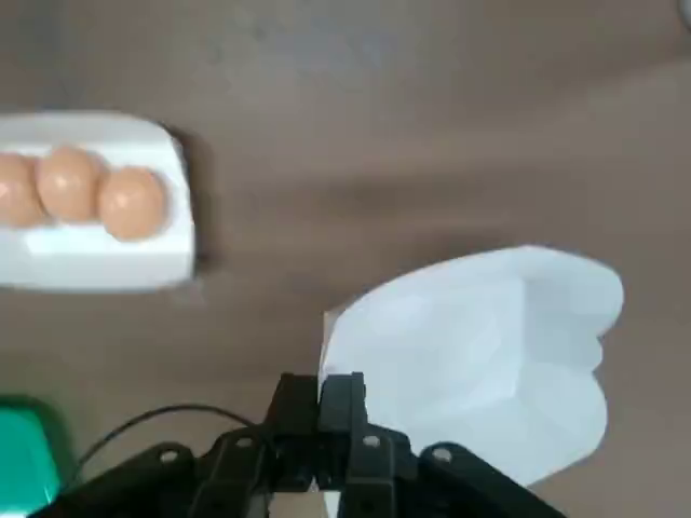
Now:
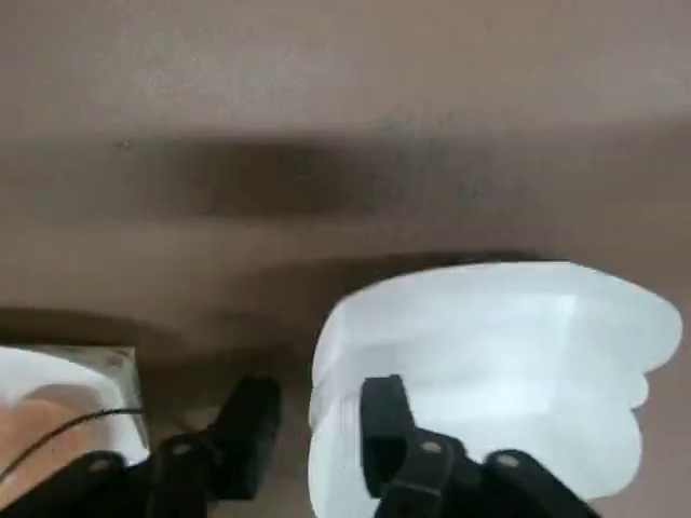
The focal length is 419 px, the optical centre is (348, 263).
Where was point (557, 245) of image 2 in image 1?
[427, 68]
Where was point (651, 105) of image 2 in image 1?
out of view
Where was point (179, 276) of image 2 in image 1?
[199, 98]
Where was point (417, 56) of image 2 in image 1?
out of view
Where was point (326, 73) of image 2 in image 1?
out of view
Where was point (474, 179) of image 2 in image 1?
[362, 26]
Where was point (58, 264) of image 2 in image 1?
[139, 93]
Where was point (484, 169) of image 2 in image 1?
[368, 19]
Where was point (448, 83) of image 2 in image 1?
out of view
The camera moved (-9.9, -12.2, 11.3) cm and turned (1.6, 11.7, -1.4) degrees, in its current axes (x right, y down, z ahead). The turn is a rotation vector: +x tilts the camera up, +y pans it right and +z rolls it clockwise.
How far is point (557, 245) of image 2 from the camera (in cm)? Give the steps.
Same point in image 1: (427, 68)
Lens distortion: small
With the camera's turn undone = (427, 68) rotated by (-1.6, -11.7, 1.4) degrees = (345, 86)
Disparity in x = 345 - 557 = -212 px
Pixels from centre = 345 - 348 = -3 px
Depth = (focal length * move right - pixels from centre * move ahead) / disparity = (419 * (-9.9) - (-3) * 11.3) / (-212) = (-4148.1 - (-33.9)) / (-212) = -4114.2 / (-212) = 19.4 cm
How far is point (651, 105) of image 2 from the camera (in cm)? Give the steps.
Same point in image 1: out of view, so can't triangulate
Estimated depth: about 18.1 cm
